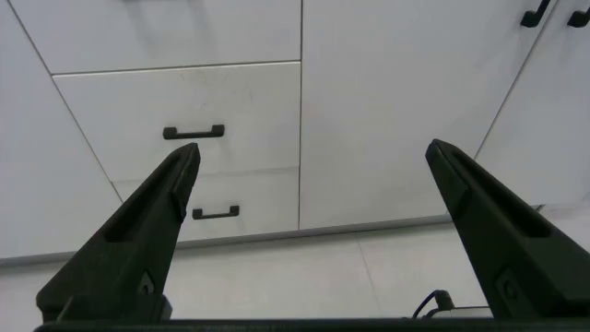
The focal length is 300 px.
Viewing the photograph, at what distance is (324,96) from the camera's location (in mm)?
514

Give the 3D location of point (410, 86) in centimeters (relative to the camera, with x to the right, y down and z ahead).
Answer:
(20.6, -14.5, 52.4)

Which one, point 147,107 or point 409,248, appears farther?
point 409,248

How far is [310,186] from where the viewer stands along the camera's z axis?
65.3 centimetres

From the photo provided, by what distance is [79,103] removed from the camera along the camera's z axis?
1.540 feet

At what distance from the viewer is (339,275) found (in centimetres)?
77.2

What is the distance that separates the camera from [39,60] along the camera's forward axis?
425 millimetres

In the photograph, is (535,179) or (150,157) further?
(535,179)

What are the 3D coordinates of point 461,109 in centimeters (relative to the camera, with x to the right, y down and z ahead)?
(32.1, -11.4, 57.1)

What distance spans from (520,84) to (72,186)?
863 millimetres

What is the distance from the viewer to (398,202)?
73.0 centimetres

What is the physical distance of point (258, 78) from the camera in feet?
1.570

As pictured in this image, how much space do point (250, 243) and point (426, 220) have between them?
51.0cm

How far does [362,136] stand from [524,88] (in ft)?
1.032

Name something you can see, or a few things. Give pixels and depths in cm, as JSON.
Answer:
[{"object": "drawers", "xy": [174, 101], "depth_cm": 48.6}]

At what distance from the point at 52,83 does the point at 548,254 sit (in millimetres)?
585

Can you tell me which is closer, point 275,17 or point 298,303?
point 275,17

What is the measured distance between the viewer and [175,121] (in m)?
0.510
